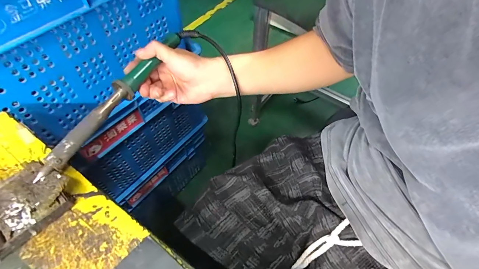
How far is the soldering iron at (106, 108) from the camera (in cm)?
34.6
